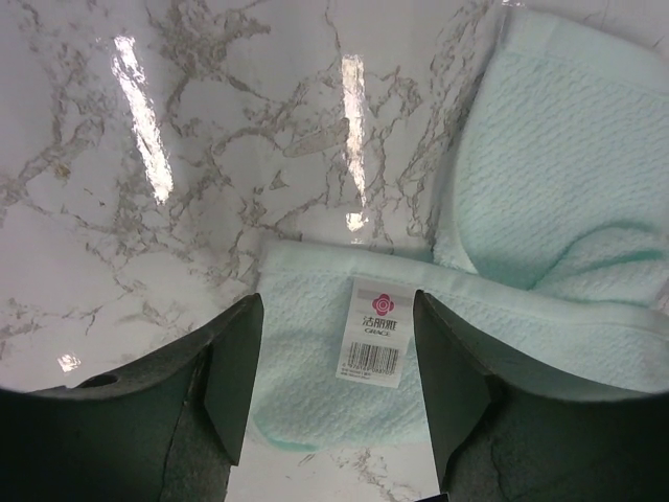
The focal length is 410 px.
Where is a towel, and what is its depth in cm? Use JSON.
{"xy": [556, 208], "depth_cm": 19.6}
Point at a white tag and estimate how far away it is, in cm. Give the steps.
Pixel: (379, 323)
Edges: (368, 383), (388, 283)
Size in pixels = √((388 − 368)² + (383 − 283)²) = 102 px
Physical size ≈ 4.8 cm
Distance = focal length × physical size / size in pixels = 410 × 4.8 / 102 = 19.3 cm
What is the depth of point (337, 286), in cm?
18.9
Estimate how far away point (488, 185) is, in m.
0.18
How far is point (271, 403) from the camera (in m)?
0.19
